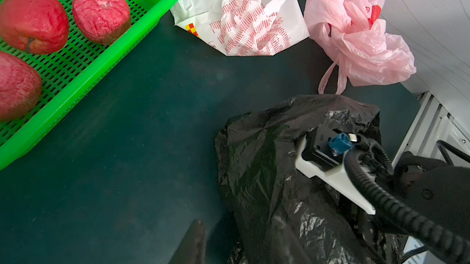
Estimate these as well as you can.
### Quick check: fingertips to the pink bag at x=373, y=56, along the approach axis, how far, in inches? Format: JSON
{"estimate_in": 11.7}

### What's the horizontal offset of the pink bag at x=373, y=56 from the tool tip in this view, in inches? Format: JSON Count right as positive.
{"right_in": 8.3}

